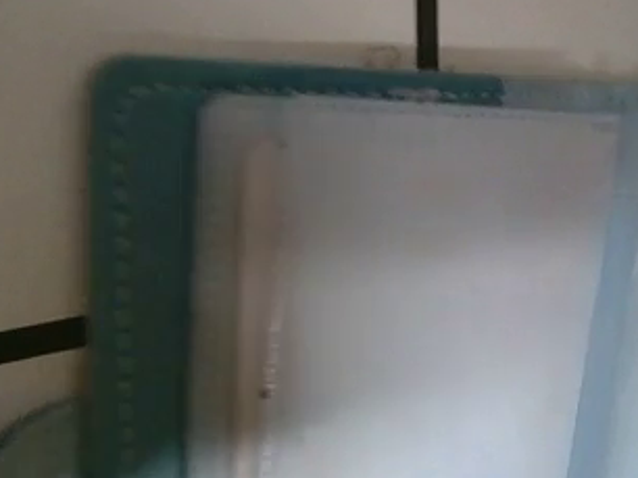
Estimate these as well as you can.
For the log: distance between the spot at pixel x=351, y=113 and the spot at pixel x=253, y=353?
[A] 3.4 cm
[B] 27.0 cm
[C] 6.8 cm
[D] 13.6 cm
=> [A] 3.4 cm
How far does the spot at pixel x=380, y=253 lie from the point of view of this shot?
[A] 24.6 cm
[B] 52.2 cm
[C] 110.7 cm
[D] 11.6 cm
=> [D] 11.6 cm
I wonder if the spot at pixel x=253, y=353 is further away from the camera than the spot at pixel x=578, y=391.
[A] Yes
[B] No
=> [B] No
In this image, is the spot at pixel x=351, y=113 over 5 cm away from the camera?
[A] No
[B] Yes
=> [B] Yes
